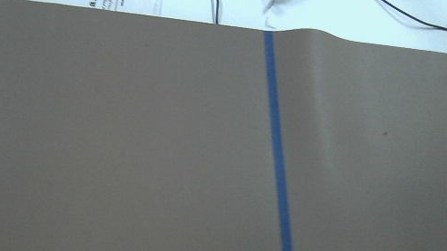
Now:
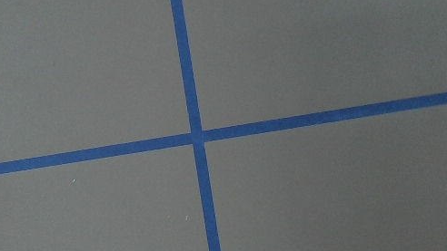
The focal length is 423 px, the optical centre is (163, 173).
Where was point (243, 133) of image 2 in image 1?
out of view
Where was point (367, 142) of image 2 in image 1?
out of view
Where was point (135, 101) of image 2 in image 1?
out of view
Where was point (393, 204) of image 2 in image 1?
out of view
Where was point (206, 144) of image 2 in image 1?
out of view
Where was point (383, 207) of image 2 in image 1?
out of view
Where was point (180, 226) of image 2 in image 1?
out of view
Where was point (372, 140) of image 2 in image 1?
out of view
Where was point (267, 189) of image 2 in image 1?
out of view
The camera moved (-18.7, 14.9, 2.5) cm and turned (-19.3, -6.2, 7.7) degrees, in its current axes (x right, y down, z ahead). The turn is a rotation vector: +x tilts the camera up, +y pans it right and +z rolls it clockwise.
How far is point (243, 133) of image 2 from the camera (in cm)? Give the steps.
In image 1: out of view, so can't triangulate
Estimated depth ≈ 36.2 cm
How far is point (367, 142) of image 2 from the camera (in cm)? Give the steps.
In image 1: out of view, so can't triangulate
Estimated depth ≈ 35.3 cm
